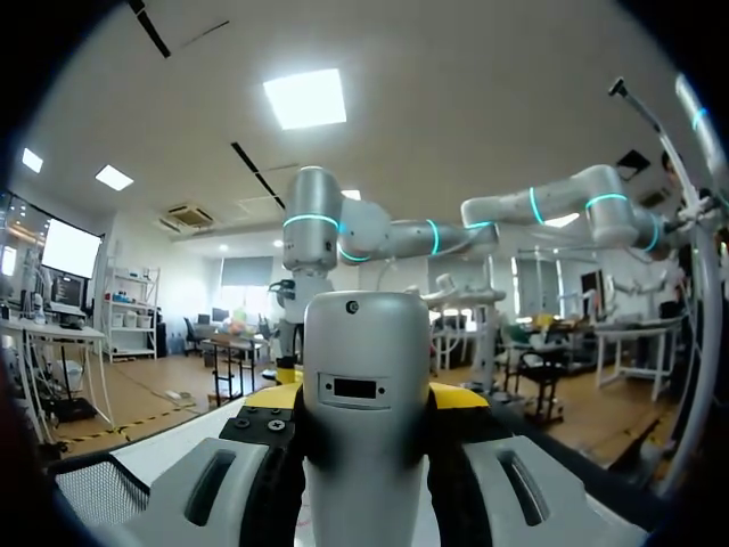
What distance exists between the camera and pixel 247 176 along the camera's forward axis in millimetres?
2470

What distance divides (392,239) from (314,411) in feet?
1.533

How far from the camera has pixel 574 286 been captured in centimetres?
374.5

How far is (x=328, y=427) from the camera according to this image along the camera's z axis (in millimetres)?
73

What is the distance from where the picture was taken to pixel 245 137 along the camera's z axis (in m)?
1.816

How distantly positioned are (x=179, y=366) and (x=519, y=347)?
16.102 ft

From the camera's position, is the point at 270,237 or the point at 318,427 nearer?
the point at 318,427

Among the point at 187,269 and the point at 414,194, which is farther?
the point at 187,269

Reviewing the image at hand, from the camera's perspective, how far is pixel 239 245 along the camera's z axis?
446.3 cm

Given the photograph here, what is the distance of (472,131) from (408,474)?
8.140ft

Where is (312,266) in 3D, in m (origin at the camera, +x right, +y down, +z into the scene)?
(-0.093, -0.026, 0.383)

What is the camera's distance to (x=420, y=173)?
258.6cm

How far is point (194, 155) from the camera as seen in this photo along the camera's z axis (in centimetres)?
185.5

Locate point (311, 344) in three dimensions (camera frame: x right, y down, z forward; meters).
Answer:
(-0.021, 0.022, 0.082)

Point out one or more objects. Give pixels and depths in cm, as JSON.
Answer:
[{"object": "probe", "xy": [365, 399], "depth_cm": 7.2}]

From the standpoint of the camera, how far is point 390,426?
0.071 m

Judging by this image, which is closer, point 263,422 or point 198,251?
point 263,422

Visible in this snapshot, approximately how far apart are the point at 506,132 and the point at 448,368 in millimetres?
4122
